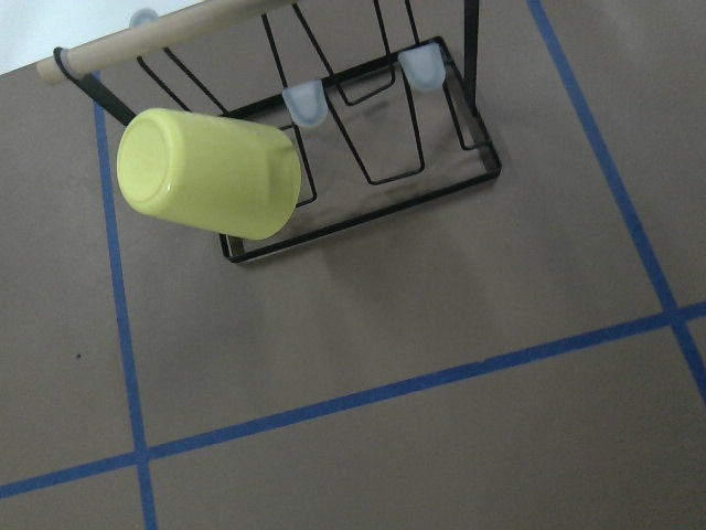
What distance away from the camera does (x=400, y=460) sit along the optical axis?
36.1cm

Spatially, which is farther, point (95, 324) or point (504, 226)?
point (95, 324)

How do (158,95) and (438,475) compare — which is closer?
(438,475)

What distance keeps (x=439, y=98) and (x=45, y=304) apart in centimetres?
37.9

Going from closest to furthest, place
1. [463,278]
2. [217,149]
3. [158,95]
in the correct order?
[217,149]
[463,278]
[158,95]

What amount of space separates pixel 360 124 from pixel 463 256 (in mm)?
142

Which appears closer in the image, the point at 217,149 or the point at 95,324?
the point at 217,149

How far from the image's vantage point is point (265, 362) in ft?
1.30

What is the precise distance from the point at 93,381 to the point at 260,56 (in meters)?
0.32

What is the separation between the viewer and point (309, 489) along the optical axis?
1.208 ft

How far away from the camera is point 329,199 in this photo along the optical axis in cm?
41.6

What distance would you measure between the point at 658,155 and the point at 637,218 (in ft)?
0.17

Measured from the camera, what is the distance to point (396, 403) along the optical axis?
371mm

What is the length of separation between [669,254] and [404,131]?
0.21 metres

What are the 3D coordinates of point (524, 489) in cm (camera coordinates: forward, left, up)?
(34.3, -11.5, -14.9)

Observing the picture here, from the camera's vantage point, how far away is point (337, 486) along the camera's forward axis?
365 mm

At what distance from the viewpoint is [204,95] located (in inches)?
18.35

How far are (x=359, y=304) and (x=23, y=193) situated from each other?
337 millimetres

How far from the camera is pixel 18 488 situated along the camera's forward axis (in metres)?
0.41

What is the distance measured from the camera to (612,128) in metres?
0.39

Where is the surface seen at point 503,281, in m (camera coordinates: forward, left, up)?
(0.376, -0.111, -0.010)

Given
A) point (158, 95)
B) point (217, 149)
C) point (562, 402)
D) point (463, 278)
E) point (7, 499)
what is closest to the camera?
point (217, 149)

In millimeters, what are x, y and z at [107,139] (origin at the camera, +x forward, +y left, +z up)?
(474, 227, 118)
